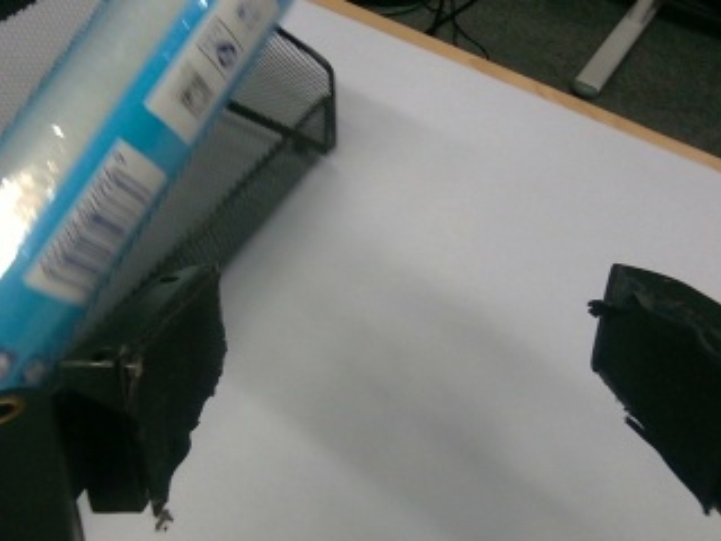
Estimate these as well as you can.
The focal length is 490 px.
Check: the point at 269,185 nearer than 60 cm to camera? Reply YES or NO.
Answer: YES.
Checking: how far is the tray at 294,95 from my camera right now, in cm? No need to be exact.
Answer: 29 cm.
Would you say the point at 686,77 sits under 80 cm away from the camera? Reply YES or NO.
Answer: NO.
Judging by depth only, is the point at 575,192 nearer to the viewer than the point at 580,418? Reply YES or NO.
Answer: NO.
